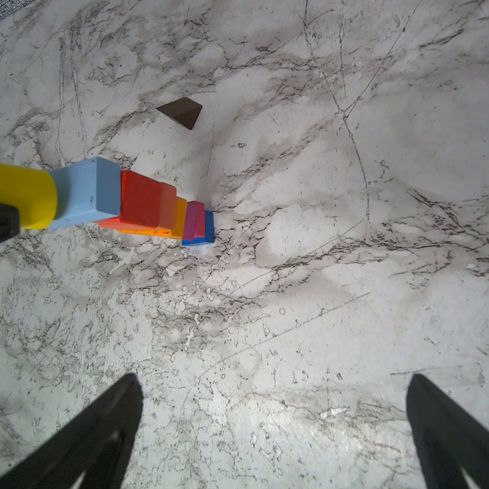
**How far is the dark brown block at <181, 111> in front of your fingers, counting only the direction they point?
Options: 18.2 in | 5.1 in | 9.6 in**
9.6 in

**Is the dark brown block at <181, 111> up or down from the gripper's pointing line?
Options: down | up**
up

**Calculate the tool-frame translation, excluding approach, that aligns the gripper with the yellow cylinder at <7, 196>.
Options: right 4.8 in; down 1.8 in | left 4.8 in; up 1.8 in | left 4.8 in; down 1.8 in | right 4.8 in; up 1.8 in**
left 4.8 in; up 1.8 in

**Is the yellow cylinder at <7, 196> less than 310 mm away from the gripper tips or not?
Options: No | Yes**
Yes

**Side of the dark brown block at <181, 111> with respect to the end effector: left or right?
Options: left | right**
left

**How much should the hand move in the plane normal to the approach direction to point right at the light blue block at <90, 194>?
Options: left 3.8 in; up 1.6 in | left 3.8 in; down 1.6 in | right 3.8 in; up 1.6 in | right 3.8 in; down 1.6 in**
left 3.8 in; up 1.6 in

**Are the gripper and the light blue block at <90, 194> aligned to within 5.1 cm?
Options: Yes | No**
No

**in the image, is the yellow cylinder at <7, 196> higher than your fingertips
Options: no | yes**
yes

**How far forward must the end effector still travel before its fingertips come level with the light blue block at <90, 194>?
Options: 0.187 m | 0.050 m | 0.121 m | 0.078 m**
0.078 m

